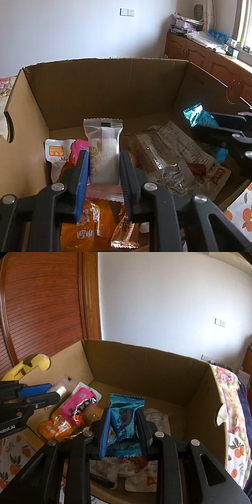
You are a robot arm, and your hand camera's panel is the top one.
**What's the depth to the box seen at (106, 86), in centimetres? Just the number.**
26.3

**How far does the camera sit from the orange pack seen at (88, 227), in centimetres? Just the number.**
14.9

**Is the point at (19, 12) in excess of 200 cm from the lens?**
no

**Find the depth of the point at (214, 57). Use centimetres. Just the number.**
133.8

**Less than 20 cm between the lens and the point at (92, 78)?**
no

